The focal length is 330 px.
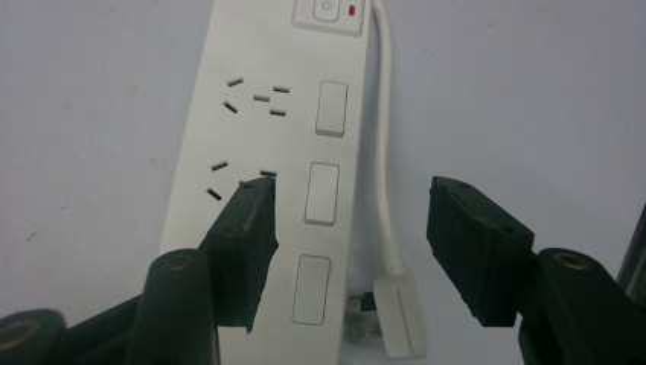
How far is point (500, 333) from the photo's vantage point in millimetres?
177

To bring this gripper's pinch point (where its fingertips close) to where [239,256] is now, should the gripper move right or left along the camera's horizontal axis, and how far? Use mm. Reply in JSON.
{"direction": "left", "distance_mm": 27}

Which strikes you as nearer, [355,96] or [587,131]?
[355,96]

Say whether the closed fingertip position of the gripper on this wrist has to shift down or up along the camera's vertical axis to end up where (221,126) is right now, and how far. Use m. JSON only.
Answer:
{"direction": "up", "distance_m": 0.036}

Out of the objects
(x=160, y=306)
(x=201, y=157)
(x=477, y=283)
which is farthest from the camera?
(x=201, y=157)

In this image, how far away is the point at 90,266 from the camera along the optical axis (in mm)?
164

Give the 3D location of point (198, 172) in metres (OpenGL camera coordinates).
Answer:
(-0.058, 0.005, -0.156)

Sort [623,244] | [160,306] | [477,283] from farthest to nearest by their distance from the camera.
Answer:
[623,244] → [477,283] → [160,306]

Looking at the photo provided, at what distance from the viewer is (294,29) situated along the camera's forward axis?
6.98 inches

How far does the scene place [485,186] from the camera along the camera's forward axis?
0.195 m

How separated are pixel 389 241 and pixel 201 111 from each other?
11.2cm

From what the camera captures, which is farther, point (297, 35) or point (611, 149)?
point (611, 149)

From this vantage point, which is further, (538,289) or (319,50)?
(319,50)

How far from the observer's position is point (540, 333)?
6.6 centimetres

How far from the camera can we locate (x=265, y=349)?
0.465 feet

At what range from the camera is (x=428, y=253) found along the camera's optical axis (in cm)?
18.3

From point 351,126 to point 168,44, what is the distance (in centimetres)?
12.2

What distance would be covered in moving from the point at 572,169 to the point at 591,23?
11.2cm

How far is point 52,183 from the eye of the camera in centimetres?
17.1

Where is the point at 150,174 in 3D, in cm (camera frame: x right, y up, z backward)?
(-9.2, 0.5, -17.7)

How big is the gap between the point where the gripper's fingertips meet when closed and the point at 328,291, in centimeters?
5.5

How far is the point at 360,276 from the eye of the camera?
17.6 centimetres

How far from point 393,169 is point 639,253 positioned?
0.509 feet

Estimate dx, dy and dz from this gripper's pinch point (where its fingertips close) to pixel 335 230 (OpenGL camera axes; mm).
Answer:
(-2, -14, -44)

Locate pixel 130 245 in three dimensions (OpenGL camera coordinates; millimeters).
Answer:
(-98, -32, -168)

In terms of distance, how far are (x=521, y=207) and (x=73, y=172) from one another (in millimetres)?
251

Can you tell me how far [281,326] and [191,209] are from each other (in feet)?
0.218
